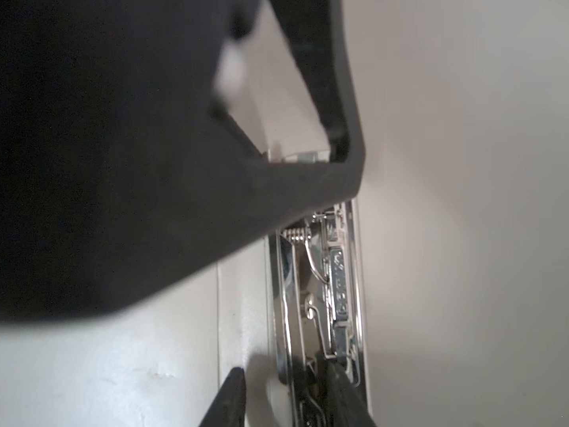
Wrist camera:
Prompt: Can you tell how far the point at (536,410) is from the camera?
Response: 0.09 m.

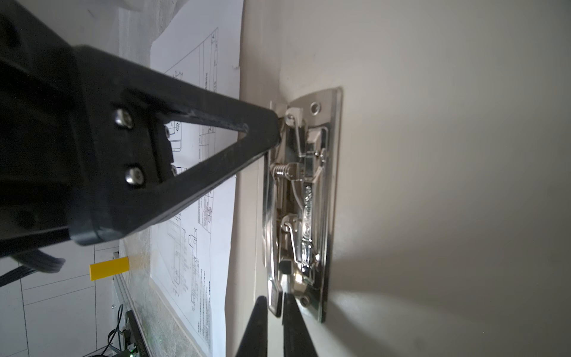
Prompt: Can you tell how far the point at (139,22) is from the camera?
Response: 0.31 m.

